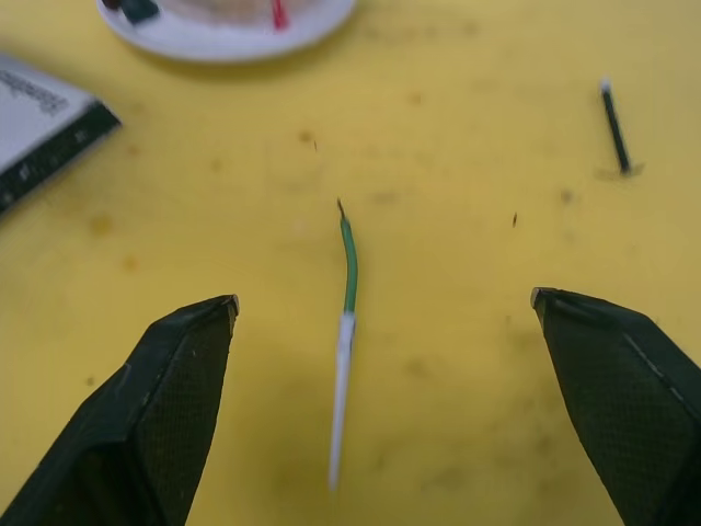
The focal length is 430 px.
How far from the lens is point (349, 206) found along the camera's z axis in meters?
0.15

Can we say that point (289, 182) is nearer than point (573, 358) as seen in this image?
No

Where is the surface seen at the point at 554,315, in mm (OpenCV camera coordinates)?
(45, 12, 94)

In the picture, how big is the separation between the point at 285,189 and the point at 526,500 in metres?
0.12

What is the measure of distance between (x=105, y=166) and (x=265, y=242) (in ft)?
0.23

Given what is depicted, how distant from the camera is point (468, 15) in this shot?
21.0cm

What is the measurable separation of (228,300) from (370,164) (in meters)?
0.08

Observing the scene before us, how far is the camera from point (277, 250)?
0.450 ft

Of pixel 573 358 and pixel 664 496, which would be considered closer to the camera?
pixel 664 496

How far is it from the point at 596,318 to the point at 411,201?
81mm

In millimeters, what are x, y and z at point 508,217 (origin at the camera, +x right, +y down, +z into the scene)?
(55, -15, 147)

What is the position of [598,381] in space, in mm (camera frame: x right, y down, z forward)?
(45, 22, 77)

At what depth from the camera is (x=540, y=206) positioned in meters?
0.15

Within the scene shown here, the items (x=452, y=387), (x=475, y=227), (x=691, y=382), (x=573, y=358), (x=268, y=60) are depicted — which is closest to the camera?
(x=691, y=382)

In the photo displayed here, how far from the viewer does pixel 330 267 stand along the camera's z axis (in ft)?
0.44

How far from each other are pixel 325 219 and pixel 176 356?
8.3cm

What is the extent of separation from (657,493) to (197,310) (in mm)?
84

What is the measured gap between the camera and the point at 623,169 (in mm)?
158

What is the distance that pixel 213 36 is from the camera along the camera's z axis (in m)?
0.17

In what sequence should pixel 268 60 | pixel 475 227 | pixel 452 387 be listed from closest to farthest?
pixel 452 387, pixel 475 227, pixel 268 60

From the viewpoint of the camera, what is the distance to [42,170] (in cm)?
14.9

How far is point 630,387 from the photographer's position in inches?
2.72

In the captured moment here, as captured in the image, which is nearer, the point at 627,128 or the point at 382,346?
the point at 382,346
